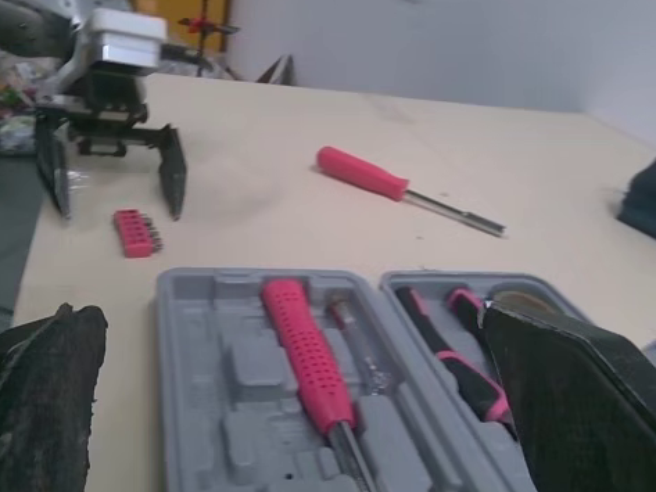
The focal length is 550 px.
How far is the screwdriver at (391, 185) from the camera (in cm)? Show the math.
Physical size ≈ 16.9 cm
Opposite edges: (318, 156), (503, 230)
Apparent size = √((503 − 318)² + (230 − 156)²) = 199 px
Depth = focal length × physical size / apparent size = 550 × 16.9 / 199 = 46.7 cm
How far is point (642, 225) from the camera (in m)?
0.498
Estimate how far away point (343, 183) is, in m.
0.486
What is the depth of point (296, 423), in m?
0.231
